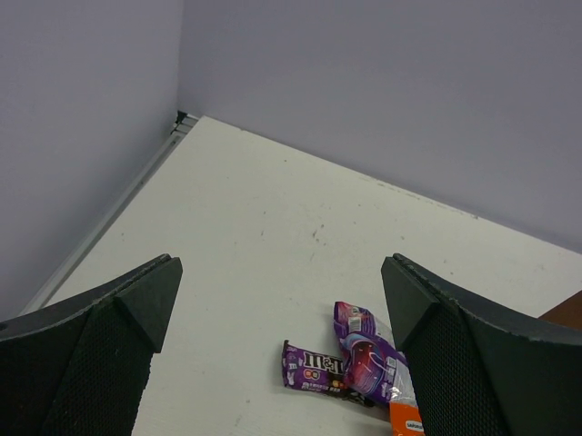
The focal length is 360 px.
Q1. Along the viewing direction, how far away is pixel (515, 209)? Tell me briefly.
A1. The distance between the lens and pixel (515, 209) is 810 mm.

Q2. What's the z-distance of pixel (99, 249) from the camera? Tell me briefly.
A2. Seen from the camera, pixel (99, 249) lies at a depth of 496 mm.

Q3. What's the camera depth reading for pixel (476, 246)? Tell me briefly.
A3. Pixel (476, 246) appears at a camera distance of 726 mm.

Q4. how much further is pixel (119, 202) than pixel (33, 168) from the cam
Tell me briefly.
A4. The front-to-back separation from pixel (33, 168) back to pixel (119, 202) is 186 mm.

